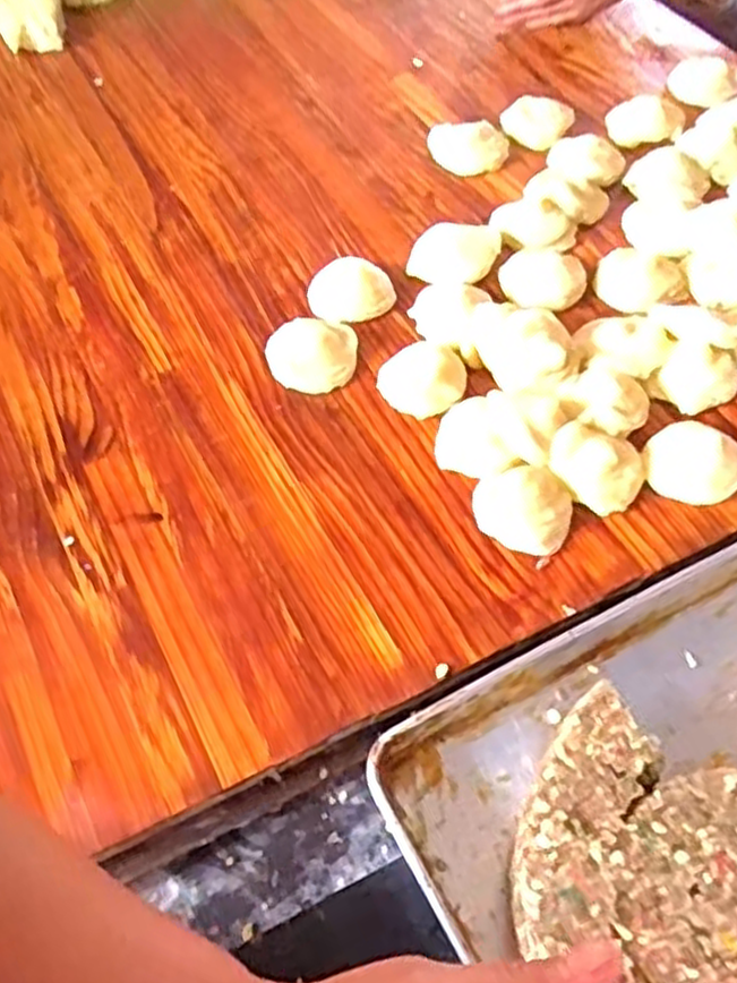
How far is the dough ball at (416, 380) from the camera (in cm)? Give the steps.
Endpoints: (376, 382), (467, 382)
Real size: about 8.6 cm
Size in pixels = 467 - 376 = 91 px
Focal length: about 810 px
Distance from the camera = focal length * real size / size in pixels = 810 * 8.6 / 91 = 76.5 cm
